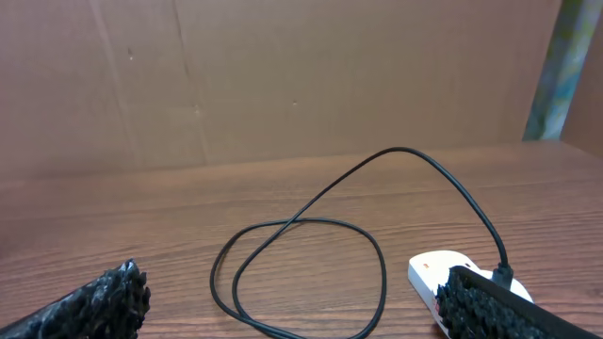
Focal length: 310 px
To reach the socket at (433, 271), the hand has to go right.
In the pointing direction, the distance still to close between the jaws and the socket at (433, 271) is 0.157 m.
